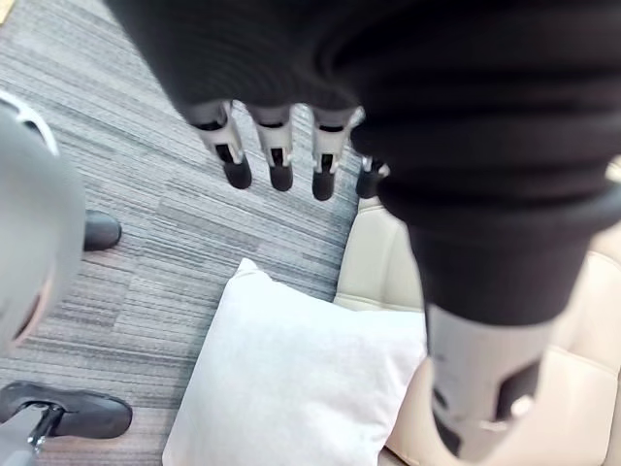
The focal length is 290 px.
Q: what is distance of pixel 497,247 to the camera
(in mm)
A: 53
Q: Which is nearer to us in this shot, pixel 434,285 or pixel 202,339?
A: pixel 434,285
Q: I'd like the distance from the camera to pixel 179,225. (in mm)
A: 536
